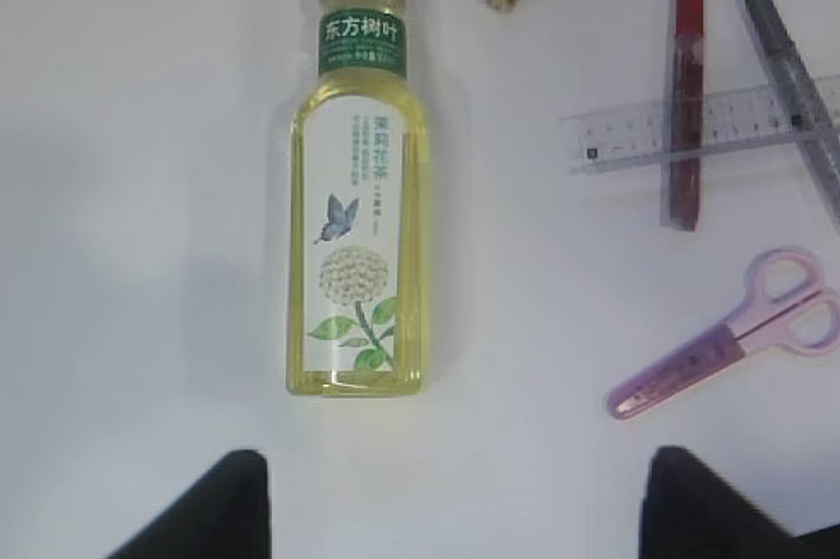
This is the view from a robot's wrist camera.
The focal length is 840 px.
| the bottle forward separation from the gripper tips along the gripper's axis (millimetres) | 244 |
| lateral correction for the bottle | left |
